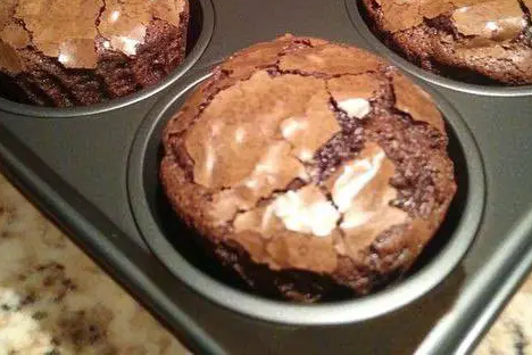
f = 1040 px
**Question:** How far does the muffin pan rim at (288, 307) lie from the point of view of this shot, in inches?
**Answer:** Somewhere near 8.1 inches.

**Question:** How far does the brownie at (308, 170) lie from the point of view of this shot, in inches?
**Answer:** Somewhere near 8.4 inches.

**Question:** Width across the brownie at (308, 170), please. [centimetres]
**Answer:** Best guess: 6.1 centimetres.

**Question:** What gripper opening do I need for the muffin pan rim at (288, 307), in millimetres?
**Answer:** Maybe 68 millimetres.

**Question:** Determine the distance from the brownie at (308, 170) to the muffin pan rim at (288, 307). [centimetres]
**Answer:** I'd say 2.8 centimetres.

